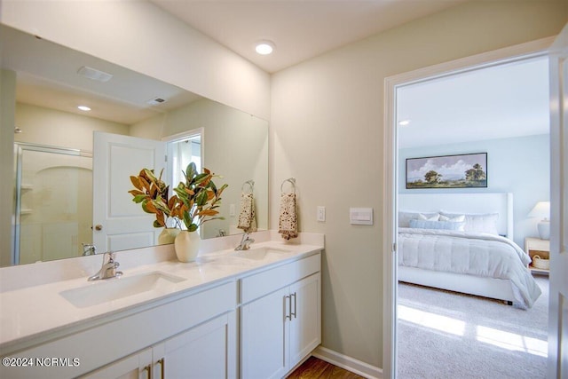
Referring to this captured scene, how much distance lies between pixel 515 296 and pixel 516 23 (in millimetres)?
3016

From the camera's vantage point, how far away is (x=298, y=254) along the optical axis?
6.09 ft

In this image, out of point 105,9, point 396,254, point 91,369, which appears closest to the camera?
point 91,369

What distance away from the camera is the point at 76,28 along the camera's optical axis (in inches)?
50.9

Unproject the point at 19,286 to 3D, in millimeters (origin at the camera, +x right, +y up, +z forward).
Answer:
(-1132, -415, 1142)

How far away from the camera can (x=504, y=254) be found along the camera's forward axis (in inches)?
127

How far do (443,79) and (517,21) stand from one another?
1.35ft

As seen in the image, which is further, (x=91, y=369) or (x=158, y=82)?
(x=158, y=82)

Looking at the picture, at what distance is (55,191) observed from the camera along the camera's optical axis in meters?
1.28

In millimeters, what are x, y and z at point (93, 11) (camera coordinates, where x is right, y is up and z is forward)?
(-961, 901, 1344)

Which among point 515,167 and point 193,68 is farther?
point 515,167

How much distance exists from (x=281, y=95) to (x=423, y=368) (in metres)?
2.48

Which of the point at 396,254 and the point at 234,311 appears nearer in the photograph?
the point at 234,311

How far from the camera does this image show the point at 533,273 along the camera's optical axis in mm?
4402

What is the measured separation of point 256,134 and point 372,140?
3.27 ft

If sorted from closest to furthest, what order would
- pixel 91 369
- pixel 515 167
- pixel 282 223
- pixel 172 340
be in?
pixel 91 369 → pixel 172 340 → pixel 282 223 → pixel 515 167

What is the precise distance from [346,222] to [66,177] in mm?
1727

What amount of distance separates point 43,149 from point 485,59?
2351mm

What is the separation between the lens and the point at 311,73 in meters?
2.22

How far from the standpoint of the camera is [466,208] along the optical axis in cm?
518

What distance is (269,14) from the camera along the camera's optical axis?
1693mm

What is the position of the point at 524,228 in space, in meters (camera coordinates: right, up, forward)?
(4.27, -0.69, 4.72)

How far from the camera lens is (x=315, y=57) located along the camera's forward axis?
2.20 meters
